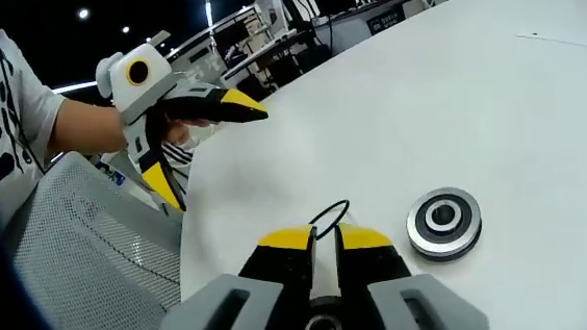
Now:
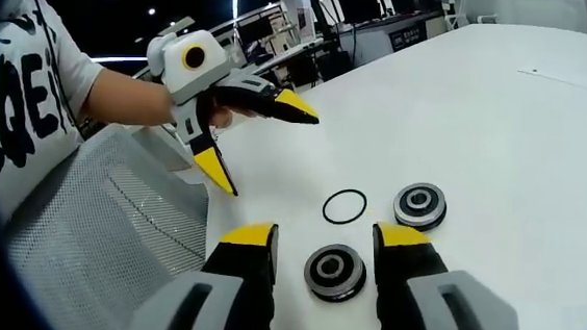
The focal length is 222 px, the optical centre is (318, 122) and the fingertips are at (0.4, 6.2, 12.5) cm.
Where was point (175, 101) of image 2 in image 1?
[126, 121]
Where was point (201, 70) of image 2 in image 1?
[147, 84]
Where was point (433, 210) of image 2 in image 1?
[465, 232]
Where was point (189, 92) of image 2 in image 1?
[138, 109]
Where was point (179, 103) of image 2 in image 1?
[129, 122]
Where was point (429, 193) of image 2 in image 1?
[457, 204]
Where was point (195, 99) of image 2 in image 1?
[144, 116]
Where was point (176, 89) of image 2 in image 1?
[124, 107]
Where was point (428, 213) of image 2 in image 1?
[458, 238]
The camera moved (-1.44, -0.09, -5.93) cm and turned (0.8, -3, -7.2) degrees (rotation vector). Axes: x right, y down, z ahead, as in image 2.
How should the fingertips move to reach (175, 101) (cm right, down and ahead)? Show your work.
Same point in image 1: (126, 121)
Lens distortion: too large to triangulate
Depth by eye ≈ 20.2 cm
Right of the camera ≈ -15.4 cm
Down from the camera ≈ -2.3 cm
Offset = (right, down, depth) − fingertips = (-15.4, -2.3, 20.2) − (0.4, 6.2, 12.5) = (-15.8, -8.5, 7.7) cm
Would closing now pinch that exact spot? no
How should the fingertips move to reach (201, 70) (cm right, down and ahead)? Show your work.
Same point in image 1: (147, 84)
Lens distortion: too large to triangulate
Depth by eye ≈ 20.8 cm
Right of the camera ≈ -12.4 cm
Down from the camera ≈ -5.6 cm
Offset = (right, down, depth) − fingertips = (-12.4, -5.6, 20.8) − (0.4, 6.2, 12.5) = (-12.8, -11.8, 8.3) cm
Would closing now pinch that exact spot? no
